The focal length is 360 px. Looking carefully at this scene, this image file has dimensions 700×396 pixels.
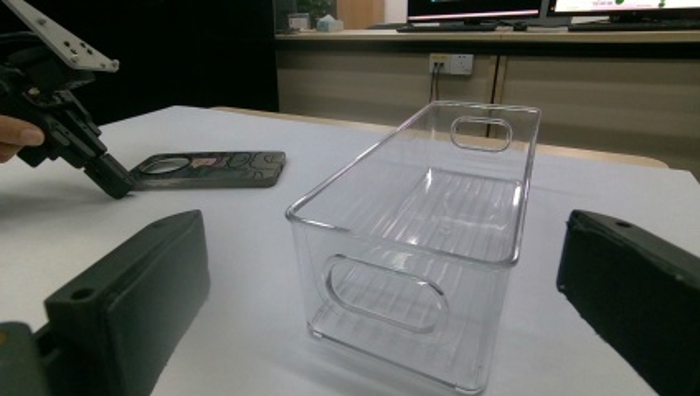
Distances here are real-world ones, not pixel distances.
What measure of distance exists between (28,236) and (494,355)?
1.178 ft

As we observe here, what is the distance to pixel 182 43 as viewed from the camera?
4.747ft

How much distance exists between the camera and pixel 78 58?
291 millimetres

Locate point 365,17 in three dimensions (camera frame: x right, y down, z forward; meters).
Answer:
(0.123, -1.344, 2.677)

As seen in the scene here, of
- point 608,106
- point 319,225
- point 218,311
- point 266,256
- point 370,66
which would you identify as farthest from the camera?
point 370,66

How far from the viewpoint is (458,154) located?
1.215ft

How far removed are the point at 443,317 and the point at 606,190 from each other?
279 millimetres

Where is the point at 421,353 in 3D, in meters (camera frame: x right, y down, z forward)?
(0.034, 0.075, 0.170)

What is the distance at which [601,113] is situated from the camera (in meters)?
1.301

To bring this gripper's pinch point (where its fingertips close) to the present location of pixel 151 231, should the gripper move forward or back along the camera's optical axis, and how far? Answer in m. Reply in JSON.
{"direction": "back", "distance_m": 0.038}

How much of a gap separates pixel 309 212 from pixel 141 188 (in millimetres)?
268

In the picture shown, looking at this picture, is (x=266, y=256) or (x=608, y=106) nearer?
(x=266, y=256)

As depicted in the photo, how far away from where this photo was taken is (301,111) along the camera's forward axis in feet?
6.205

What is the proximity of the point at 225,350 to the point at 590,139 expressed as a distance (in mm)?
1555

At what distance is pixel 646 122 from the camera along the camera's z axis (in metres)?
1.254

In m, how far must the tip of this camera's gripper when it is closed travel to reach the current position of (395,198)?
0.186

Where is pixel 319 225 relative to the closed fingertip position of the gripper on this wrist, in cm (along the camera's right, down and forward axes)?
(-2.2, 0.6, 4.4)

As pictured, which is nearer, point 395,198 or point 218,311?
point 218,311

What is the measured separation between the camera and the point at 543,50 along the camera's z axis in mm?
1015

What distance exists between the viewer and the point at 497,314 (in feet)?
0.447

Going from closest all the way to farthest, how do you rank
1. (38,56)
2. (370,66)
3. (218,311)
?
1. (218,311)
2. (38,56)
3. (370,66)

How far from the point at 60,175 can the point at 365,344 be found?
0.423m

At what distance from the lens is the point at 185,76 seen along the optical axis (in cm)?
148.0

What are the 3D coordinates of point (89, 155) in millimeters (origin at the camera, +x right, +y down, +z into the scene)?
(-236, -37, 324)

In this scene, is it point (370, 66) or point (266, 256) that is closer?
point (266, 256)

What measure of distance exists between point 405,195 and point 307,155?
16.4 centimetres

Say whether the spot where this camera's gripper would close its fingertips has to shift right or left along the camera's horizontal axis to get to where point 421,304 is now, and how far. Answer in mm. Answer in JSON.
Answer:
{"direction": "right", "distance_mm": 30}
